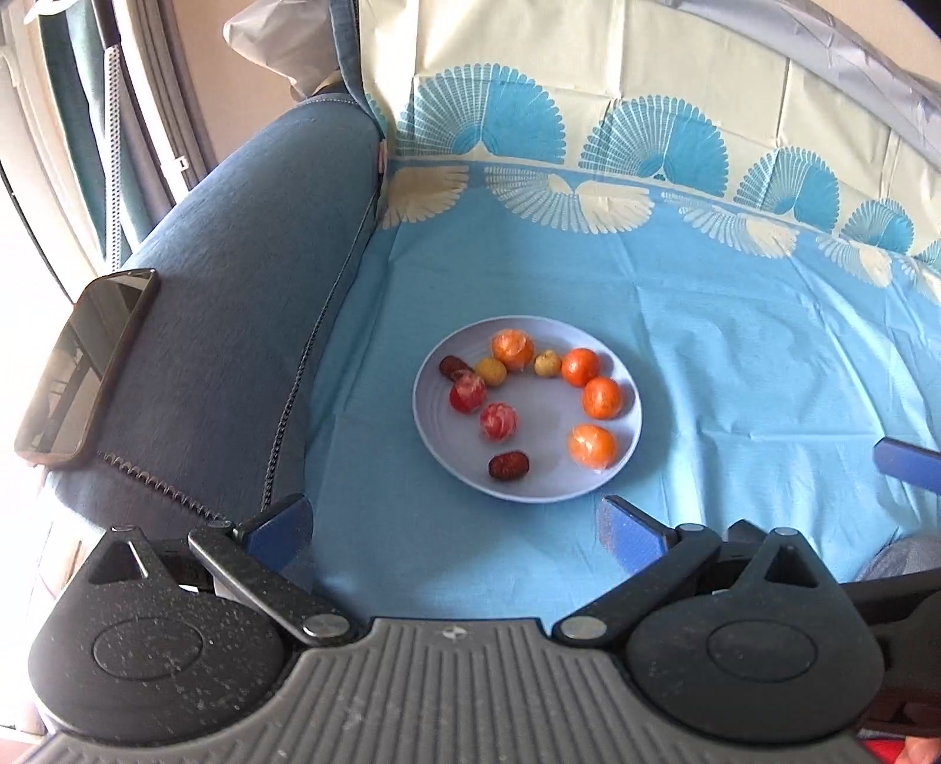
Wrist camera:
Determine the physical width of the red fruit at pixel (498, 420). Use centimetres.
3.0 centimetres
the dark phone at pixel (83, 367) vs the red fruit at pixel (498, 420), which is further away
the red fruit
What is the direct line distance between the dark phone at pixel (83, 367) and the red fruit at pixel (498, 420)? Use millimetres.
309 millimetres
